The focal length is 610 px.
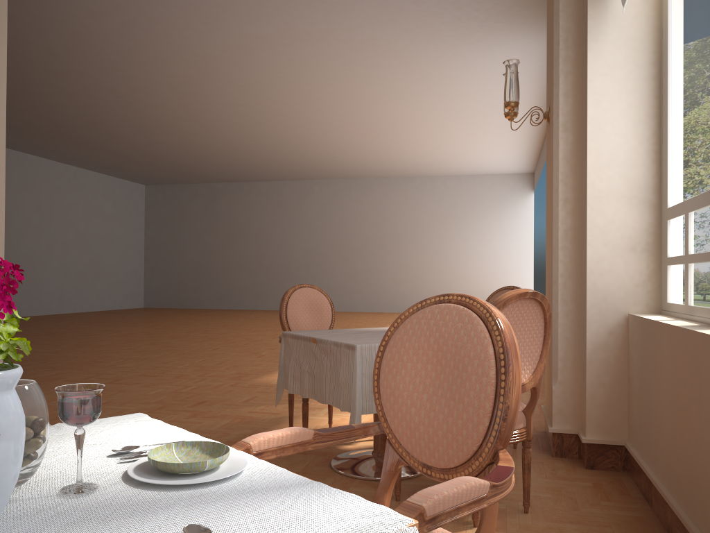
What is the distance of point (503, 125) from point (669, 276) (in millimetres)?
9683

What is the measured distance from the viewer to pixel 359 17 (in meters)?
7.14

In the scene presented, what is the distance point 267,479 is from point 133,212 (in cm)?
1999

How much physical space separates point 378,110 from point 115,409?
7.90 m

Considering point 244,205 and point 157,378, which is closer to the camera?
point 157,378

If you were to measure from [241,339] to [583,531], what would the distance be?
26.1 feet

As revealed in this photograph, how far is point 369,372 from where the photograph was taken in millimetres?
2695

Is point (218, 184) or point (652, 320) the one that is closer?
point (652, 320)

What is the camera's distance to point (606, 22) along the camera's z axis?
315 cm

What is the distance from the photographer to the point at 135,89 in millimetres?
9936

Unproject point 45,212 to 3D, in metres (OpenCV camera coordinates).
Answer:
(-7.92, -1.58, 15.73)

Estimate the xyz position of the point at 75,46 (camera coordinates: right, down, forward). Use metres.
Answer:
(-3.69, -2.99, 8.10)

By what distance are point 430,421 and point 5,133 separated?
462 cm

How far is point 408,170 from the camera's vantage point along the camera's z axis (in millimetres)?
17042

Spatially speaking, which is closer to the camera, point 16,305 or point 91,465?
point 91,465

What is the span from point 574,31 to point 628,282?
140 centimetres

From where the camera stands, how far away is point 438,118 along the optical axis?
11542 millimetres

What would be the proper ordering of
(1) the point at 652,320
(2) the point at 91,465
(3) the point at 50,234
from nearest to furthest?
1. (2) the point at 91,465
2. (1) the point at 652,320
3. (3) the point at 50,234

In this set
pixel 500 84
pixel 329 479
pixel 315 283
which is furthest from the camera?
pixel 315 283

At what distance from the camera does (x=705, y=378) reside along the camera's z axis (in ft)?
6.32

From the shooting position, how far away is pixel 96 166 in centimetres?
1685

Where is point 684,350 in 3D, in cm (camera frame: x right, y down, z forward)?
(115, 27, 215)

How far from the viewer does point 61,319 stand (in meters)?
14.1
